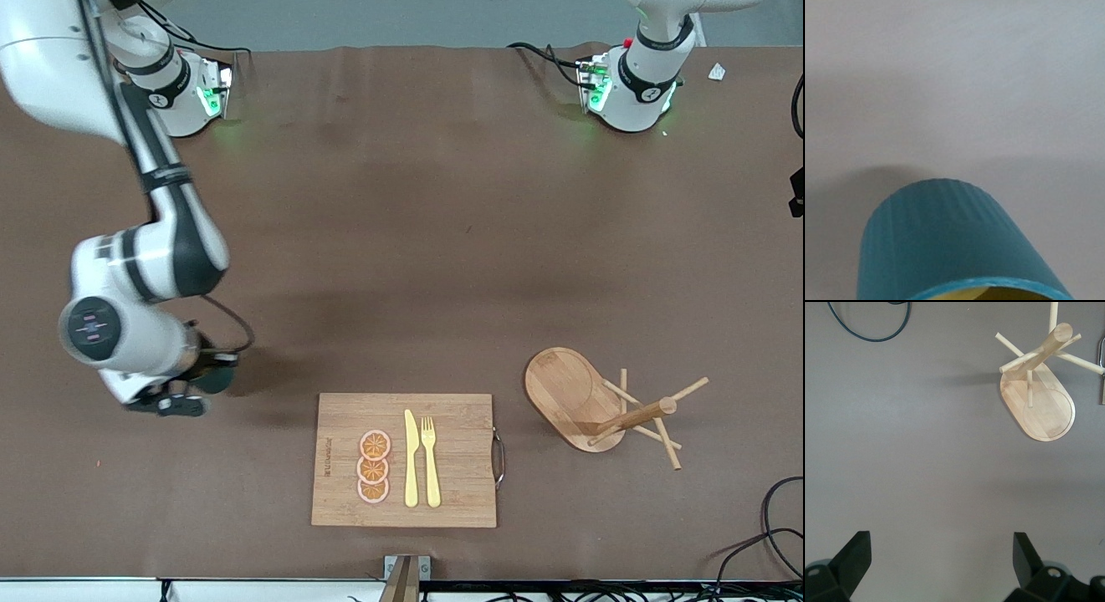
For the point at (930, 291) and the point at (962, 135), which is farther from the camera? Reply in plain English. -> Depth comparison of the point at (930, 291) and the point at (962, 135): the farther is the point at (962, 135).
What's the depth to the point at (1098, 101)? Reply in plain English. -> In this image, the depth of the point at (1098, 101) is roughly 271mm.
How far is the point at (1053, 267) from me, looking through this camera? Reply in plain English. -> By my estimate, the point at (1053, 267) is 286mm from the camera.
